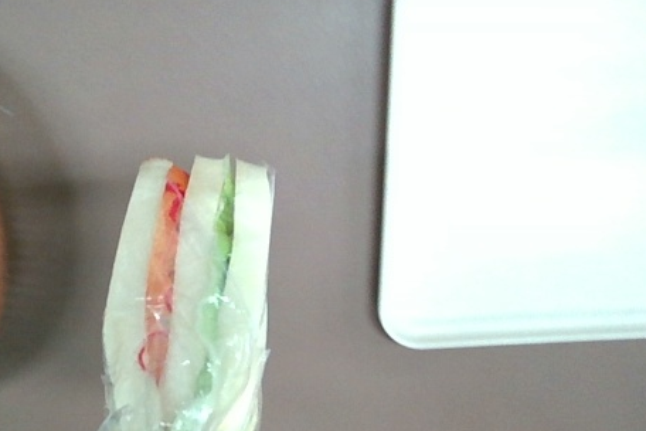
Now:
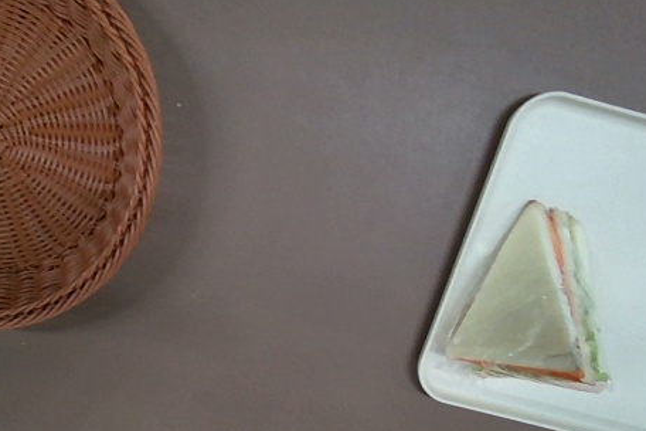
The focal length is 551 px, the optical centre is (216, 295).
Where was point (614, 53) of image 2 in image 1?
out of view
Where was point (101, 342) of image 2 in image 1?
[31, 391]
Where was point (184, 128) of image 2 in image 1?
[22, 135]
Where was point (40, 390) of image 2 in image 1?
out of view
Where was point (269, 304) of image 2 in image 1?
hidden
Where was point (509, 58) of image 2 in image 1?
out of view
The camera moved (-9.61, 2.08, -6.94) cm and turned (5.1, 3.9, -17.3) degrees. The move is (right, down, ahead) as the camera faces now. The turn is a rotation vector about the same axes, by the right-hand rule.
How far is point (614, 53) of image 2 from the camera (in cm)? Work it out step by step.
Same point in image 1: out of view, so can't triangulate
Estimated depth ≈ 41.0 cm
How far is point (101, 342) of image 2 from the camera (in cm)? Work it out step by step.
Same point in image 1: (31, 391)
Lens distortion: small
With the camera's turn undone = (31, 391) rotated by (-5.1, -3.9, 17.3) degrees = (-43, 377)
Disparity in x = -43 − 101 = -144 px
Pixels from centre = -43 − 216 = -259 px
Depth = (focal length × move right − pixels from centre × move ahead) / disparity = (551 × (-9.61) − (-259) × (-6.94)) / (-144) = (-5295.11 − 1797.46) / (-144) = -7092.57 / (-144) = 49.3 cm
